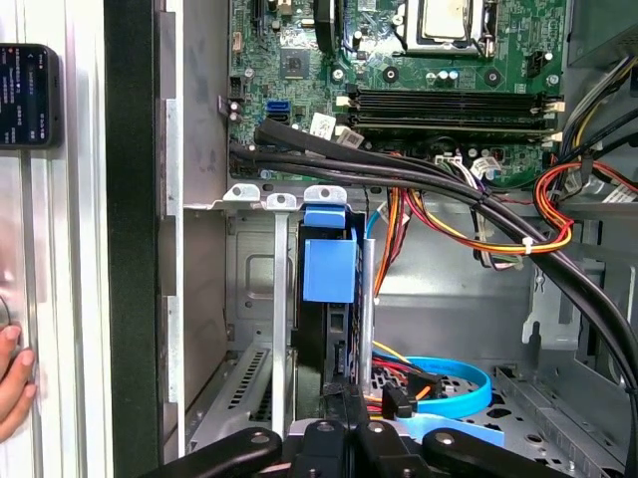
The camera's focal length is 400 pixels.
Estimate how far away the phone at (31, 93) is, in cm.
30.8
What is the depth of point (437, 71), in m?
0.289
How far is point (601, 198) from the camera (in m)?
0.270
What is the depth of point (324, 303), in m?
0.169
